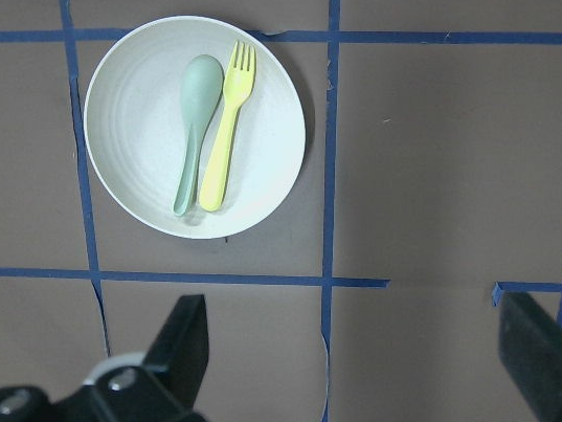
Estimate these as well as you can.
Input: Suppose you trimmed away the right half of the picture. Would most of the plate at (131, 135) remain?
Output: yes
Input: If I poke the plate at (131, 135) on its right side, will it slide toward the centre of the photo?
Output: no
